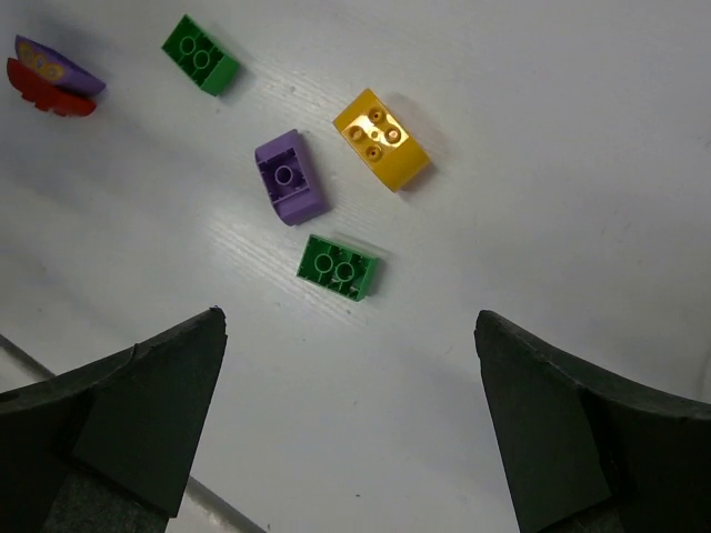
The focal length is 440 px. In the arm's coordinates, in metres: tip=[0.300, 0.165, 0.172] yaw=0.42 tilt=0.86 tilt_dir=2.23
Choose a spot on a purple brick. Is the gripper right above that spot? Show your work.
Purple brick: pixel (282, 160)
Spot straight below the gripper: (422, 281)
Gap right in the picture ~ -0.095 m
Gap up in the picture ~ 0.084 m
Picture right, in the arm's axes = (cos(yaw), sin(yaw)) = (cos(0.42), sin(0.42)) = (0.913, 0.408)
Picture up, in the arm's axes = (-sin(yaw), cos(yaw)) = (-0.408, 0.913)
Move = gap right * picture right + gap up * picture up = -0.095 * (0.913, 0.408) + 0.084 * (-0.408, 0.913) = (-0.121, 0.038) m
Goal = tip + move = (0.300, 0.165) + (-0.121, 0.038) = (0.179, 0.203) m
Distance to move = sqrt((-0.121)**2 + 0.038**2) = 0.127 m
Lined up (within 0.02 m)? 0.127 >= 0.02, so no
